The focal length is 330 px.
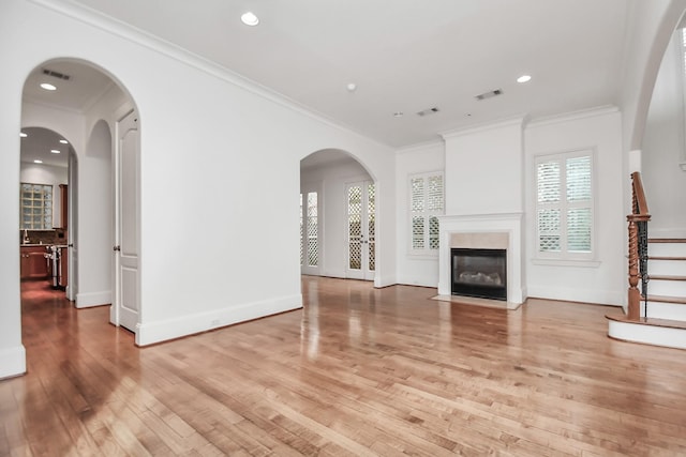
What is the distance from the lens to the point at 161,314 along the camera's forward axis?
10.9 feet

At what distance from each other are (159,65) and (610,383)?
482cm

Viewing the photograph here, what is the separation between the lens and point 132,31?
3.07m

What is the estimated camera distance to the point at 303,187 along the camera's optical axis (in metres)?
9.35

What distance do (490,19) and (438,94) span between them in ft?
5.19

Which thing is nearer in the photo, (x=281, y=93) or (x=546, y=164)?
(x=281, y=93)

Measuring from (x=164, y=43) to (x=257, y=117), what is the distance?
4.21 ft

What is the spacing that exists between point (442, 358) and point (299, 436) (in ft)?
5.15

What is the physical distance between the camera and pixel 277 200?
4539mm

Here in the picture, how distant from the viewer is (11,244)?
97.9 inches

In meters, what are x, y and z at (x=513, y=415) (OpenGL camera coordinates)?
(1.01, -1.11, -1.94)

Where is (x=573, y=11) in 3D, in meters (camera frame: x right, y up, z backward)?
(2.00, 1.89, -2.83)

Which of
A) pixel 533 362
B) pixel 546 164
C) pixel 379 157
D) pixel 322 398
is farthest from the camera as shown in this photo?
pixel 379 157

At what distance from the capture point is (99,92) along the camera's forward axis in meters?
4.19

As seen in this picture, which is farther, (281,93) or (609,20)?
(281,93)

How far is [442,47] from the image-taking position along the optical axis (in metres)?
3.38

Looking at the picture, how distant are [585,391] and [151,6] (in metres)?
4.48

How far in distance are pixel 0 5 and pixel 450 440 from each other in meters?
4.26

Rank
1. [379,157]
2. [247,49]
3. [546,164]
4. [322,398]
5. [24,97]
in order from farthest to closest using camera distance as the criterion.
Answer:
[379,157], [546,164], [24,97], [247,49], [322,398]

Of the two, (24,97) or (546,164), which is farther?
(546,164)

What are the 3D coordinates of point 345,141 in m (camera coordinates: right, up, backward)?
(0.05, 1.55, -5.81)

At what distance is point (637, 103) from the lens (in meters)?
3.22

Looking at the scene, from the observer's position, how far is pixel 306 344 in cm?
324
